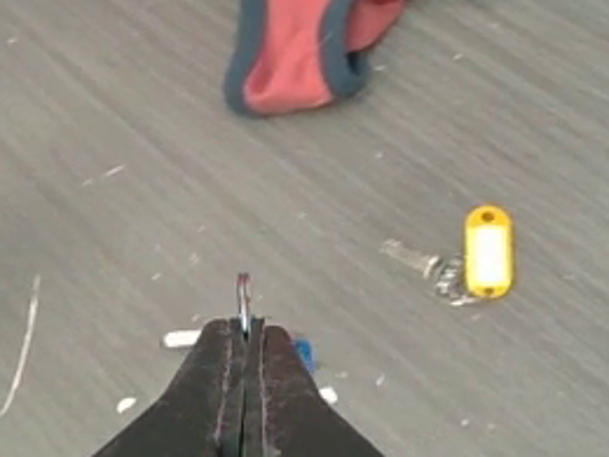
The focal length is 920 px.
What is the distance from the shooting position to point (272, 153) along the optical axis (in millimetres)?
509

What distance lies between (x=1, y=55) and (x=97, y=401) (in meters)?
0.245

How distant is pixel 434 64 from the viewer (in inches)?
19.95

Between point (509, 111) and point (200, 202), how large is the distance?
173 mm

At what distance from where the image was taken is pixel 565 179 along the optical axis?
1.525 ft

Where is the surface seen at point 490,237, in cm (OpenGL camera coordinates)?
(9.1, -0.5, -45.6)

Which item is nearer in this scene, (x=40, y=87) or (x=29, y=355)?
(x=29, y=355)

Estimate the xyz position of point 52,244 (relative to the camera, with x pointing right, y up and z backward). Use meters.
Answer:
(-0.145, -0.009, -0.521)

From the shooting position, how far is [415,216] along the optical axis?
18.75 inches

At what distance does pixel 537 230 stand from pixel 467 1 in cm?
14.2

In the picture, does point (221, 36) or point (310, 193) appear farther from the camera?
point (221, 36)

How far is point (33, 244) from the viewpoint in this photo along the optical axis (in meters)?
0.524

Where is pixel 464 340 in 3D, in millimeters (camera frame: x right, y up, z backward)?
(76, -54, -446)

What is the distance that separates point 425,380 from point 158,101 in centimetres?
22.8

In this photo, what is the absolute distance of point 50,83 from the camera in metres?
0.565

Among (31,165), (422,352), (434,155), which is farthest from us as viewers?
(31,165)

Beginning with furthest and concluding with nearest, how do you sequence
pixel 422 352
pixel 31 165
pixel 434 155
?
1. pixel 31 165
2. pixel 434 155
3. pixel 422 352

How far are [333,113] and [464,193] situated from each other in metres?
0.087

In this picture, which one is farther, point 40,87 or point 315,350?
point 40,87

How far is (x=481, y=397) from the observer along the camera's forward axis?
435 mm

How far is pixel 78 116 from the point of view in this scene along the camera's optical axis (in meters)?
0.551

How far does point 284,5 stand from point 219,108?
69mm

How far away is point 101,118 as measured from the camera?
1.792ft
